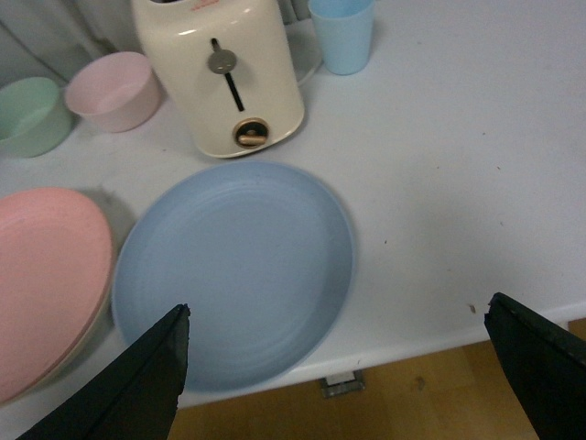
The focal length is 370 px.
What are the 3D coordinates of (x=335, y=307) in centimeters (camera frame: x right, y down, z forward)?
(3.4, 6.7, 29.3)

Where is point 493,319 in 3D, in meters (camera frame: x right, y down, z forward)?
(0.052, 0.025, 0.094)

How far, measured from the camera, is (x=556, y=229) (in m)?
0.317

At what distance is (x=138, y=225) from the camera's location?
1.216 feet

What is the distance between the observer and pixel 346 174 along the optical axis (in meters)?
0.387

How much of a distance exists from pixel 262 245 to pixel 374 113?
0.210 metres

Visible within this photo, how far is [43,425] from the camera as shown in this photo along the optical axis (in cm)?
6.1

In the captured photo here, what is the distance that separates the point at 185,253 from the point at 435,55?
1.292 ft

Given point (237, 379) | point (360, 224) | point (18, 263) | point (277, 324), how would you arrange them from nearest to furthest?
point (237, 379) → point (277, 324) → point (360, 224) → point (18, 263)

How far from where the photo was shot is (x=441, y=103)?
1.379 feet

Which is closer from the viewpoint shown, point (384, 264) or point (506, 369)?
point (506, 369)

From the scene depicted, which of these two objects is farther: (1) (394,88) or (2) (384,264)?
(1) (394,88)

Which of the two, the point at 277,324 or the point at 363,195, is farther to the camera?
the point at 363,195

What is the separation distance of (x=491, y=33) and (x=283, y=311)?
17.59 inches

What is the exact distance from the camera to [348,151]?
0.403 metres

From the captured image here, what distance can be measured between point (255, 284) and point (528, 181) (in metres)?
0.278

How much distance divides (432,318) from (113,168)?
39.8cm

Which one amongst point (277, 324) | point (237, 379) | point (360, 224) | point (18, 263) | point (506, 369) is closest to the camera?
point (506, 369)

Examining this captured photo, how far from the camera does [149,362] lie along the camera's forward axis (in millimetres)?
76

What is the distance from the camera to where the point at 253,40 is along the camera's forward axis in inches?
12.07

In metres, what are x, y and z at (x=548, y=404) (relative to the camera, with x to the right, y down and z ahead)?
(0.054, 0.039, 0.077)

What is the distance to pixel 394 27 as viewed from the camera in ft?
1.664

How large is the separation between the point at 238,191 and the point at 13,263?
256 mm
